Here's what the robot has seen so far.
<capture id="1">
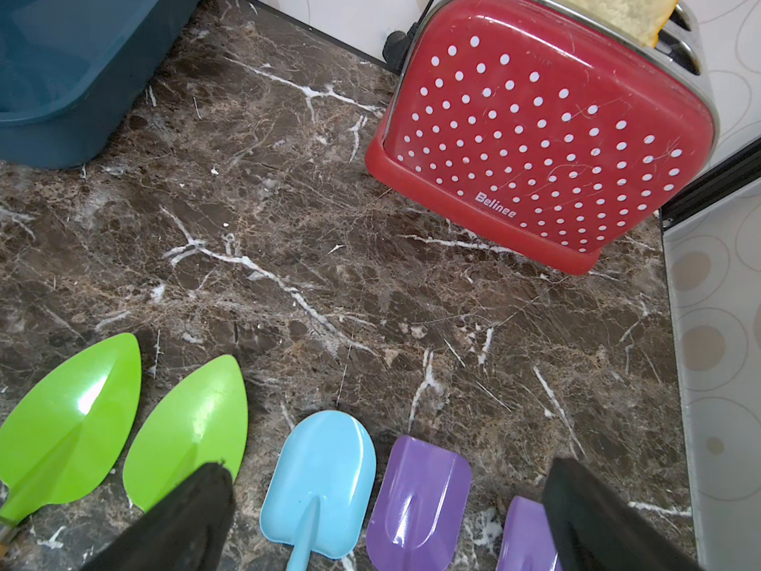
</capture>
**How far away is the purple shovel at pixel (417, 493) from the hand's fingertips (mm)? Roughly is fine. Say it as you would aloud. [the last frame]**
One hundred ninety-three millimetres

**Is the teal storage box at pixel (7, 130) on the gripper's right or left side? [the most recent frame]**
Left

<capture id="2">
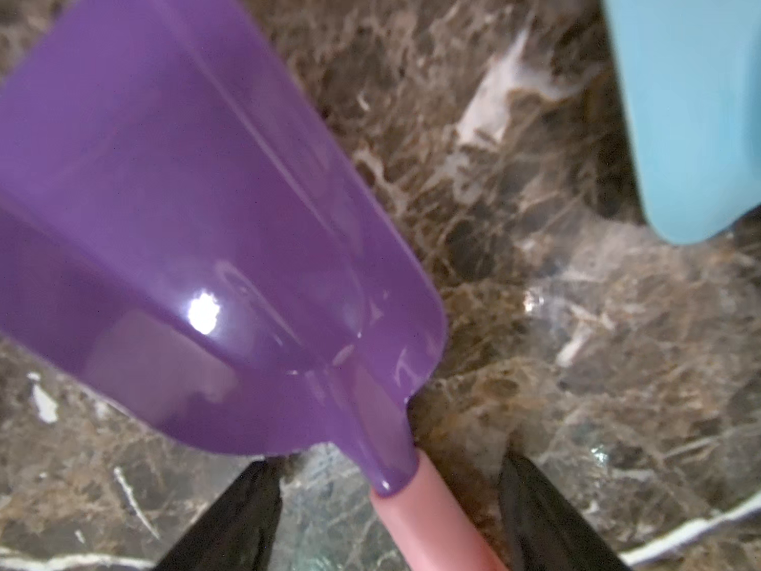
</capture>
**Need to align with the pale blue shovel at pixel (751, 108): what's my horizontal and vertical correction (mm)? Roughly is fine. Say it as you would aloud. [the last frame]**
Fifty-eight millimetres right, eighty-six millimetres up

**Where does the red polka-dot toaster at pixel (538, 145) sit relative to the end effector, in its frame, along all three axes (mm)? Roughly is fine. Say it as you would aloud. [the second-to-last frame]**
One hundred nineteen millimetres right, fifty-five millimetres up, two hundred thirty-six millimetres forward

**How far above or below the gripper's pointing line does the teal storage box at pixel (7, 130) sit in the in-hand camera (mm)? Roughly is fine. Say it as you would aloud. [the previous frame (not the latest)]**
Sixty-nine millimetres up

